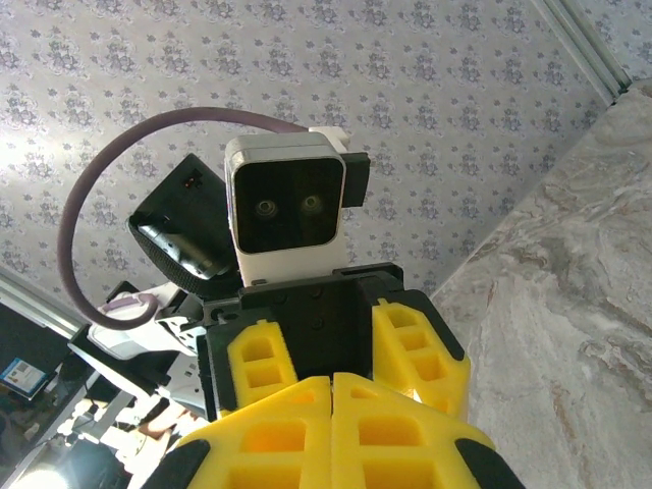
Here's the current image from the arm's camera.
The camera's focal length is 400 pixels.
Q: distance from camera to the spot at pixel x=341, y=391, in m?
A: 0.081 m, roughly.
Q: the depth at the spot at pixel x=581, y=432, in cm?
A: 40.5 cm, roughly.
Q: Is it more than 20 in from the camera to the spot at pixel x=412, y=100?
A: Yes.
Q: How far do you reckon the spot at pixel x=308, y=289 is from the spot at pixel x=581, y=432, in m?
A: Estimated: 0.404 m.
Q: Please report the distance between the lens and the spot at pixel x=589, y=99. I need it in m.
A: It's 0.765 m away.
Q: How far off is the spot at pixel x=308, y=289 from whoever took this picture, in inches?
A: About 6.2 in from the camera.
